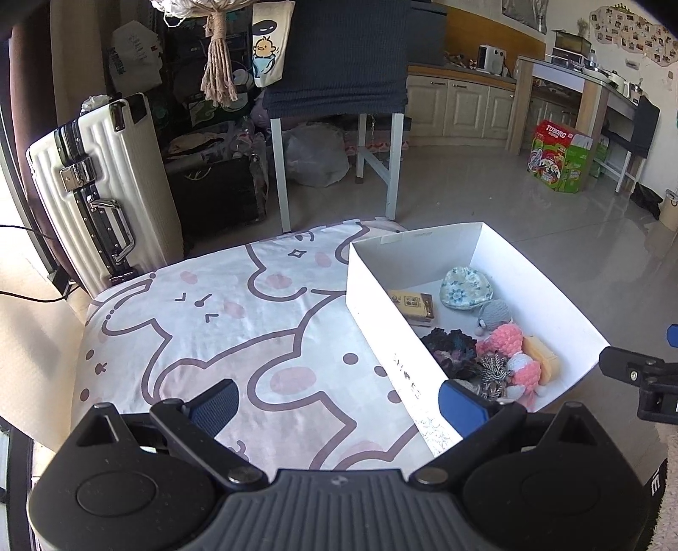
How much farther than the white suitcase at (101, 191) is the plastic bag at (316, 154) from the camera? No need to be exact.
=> by 0.69m
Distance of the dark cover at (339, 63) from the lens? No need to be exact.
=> Approximately 0.60m.
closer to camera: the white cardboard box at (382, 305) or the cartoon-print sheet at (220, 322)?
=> It's the white cardboard box.
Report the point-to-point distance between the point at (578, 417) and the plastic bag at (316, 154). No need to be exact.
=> Straight line: 1.25m.
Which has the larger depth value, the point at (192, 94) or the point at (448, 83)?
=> The point at (448, 83) lies farther out.
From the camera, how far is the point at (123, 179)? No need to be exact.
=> Roughly 0.46m from the viewpoint.
